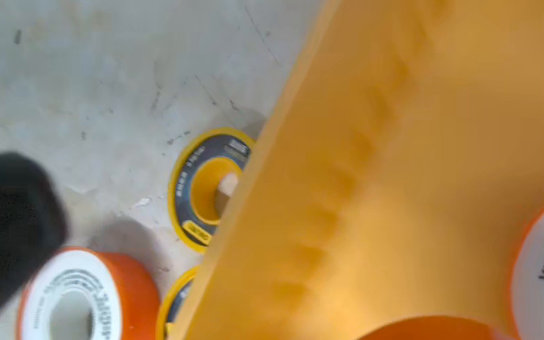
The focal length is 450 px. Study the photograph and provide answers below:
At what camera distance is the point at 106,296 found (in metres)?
0.208

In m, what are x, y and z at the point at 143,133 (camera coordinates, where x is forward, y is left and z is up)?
(0.255, 0.067, 0.017)

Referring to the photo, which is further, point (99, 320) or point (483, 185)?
point (99, 320)

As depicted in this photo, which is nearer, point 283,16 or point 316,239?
point 316,239

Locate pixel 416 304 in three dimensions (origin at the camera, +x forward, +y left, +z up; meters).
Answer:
(0.162, -0.056, -0.048)

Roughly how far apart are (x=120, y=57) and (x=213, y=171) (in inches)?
4.30

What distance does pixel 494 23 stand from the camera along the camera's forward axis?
0.170m

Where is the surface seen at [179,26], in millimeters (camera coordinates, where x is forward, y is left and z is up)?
(258, 47, 69)

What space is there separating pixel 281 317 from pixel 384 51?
9.9 cm

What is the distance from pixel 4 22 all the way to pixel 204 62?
17.5 centimetres

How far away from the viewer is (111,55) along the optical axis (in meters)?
0.280

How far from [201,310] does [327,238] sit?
2.41 inches

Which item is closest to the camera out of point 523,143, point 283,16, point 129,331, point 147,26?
point 523,143

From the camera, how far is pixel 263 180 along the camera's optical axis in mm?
137

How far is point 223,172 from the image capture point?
0.672ft

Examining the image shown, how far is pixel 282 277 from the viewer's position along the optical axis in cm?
16.4

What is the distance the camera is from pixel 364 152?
0.176 metres

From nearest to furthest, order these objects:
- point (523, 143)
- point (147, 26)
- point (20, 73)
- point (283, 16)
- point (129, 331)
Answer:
point (523, 143) → point (129, 331) → point (283, 16) → point (147, 26) → point (20, 73)

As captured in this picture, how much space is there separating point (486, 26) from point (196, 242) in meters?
0.144

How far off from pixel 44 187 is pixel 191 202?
0.127m

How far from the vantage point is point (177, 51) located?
0.255 meters

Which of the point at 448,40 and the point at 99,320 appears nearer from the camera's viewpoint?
the point at 448,40

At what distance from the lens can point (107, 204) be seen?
0.256 m
